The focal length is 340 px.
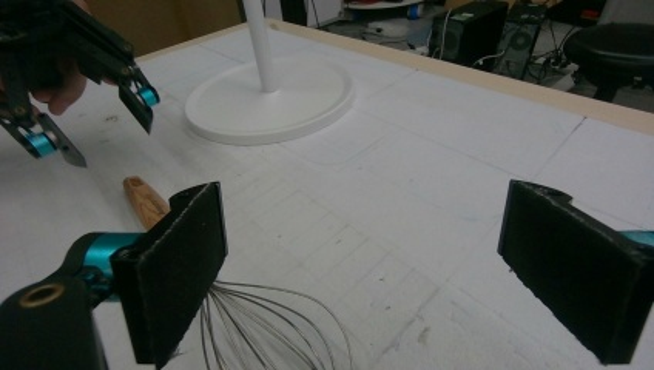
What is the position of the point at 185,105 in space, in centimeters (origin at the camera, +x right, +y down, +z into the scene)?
(-17.0, -9.5, 40.3)

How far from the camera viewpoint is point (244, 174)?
0.31 metres

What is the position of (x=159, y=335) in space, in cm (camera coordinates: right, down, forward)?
(-3.2, 2.9, 6.4)

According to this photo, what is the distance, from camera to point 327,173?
0.978ft

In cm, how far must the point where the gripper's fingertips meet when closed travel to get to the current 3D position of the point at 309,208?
15.6

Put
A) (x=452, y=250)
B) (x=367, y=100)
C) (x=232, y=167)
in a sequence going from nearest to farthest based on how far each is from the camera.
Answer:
(x=452, y=250) → (x=232, y=167) → (x=367, y=100)

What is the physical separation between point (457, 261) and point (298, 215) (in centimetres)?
11.9

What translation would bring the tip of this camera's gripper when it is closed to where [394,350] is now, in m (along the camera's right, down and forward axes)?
(0.027, 0.082, 0.066)

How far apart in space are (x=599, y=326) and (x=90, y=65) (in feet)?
1.08

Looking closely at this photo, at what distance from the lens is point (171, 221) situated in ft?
0.24

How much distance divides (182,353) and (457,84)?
1.279 feet

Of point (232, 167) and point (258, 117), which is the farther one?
point (258, 117)

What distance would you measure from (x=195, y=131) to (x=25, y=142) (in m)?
0.16

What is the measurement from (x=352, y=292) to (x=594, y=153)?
245 millimetres

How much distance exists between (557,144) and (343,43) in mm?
371

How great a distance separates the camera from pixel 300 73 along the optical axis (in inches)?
17.49

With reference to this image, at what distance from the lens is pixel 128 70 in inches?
10.52

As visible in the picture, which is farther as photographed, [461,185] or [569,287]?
[461,185]

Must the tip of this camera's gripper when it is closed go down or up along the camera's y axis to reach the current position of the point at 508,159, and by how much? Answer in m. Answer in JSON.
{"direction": "up", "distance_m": 0.028}

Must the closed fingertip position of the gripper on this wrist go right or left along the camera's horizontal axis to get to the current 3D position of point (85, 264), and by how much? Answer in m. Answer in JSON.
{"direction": "left", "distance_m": 0.058}

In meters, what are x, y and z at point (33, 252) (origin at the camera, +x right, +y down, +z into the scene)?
(-0.227, 0.052, 0.257)

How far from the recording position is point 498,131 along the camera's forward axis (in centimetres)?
32.3

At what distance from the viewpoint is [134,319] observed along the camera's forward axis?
61 mm

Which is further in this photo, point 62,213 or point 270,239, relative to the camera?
point 62,213

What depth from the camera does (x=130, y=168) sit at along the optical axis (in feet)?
1.09

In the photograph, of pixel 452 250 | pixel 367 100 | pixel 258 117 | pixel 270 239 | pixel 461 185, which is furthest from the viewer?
pixel 367 100

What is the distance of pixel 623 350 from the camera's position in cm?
6.3
